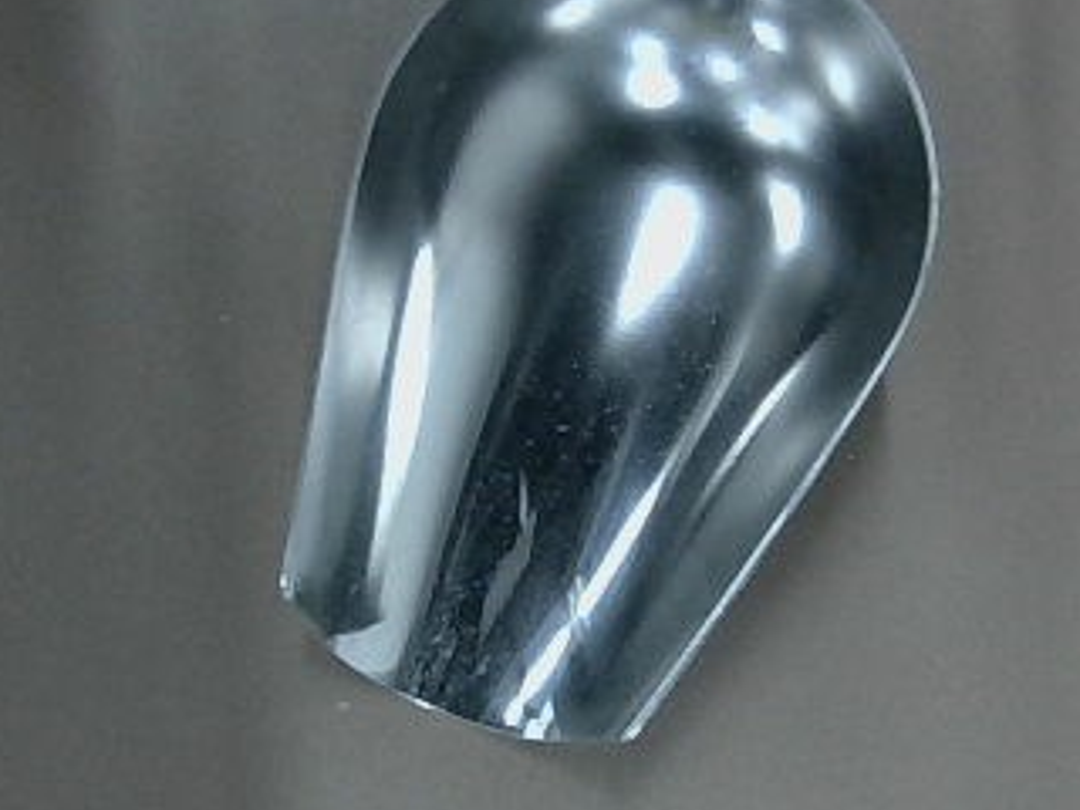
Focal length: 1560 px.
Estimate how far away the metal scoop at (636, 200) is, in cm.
26.6
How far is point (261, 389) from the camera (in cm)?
30.0
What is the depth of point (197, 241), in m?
0.300
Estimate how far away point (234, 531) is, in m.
0.300
